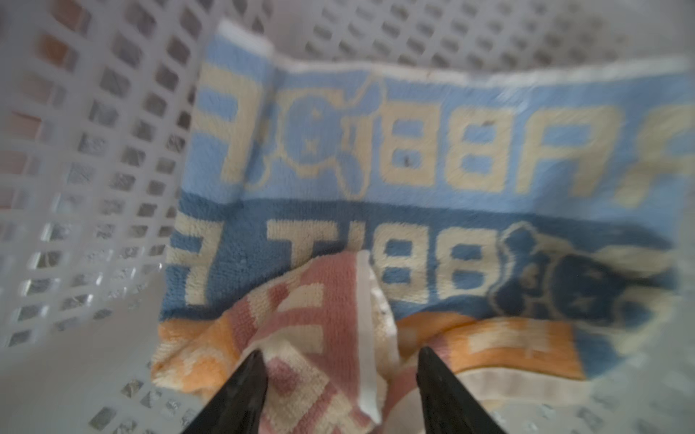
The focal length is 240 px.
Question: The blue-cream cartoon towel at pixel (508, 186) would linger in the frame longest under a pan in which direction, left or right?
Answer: right

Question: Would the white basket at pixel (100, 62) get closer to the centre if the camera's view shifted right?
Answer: no

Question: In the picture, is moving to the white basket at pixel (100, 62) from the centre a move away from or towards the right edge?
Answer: away from

